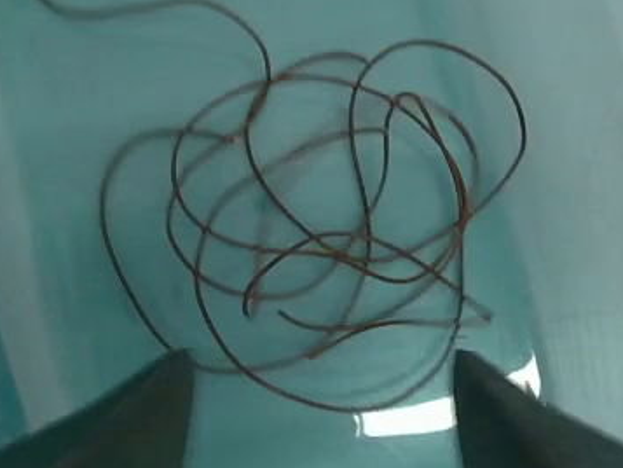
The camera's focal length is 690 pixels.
Seen from the camera, the spot at pixel (182, 226) lies at a depth of twenty-eight centimetres.
Seen from the camera, the spot at pixel (566, 423) lies at a depth of ten centimetres.
Seen from the camera, the spot at pixel (346, 131) lies at a depth of twenty-eight centimetres.
Seen from the camera, the spot at pixel (447, 165) lies at a depth of twenty-eight centimetres.
Seen from the camera, the spot at pixel (328, 247) lies at a depth of twenty-eight centimetres.
Seen from the camera, the spot at pixel (445, 215) lies at a depth of twenty-eight centimetres.
The z-distance from the camera to the spot at pixel (384, 30) is twenty-nine centimetres.
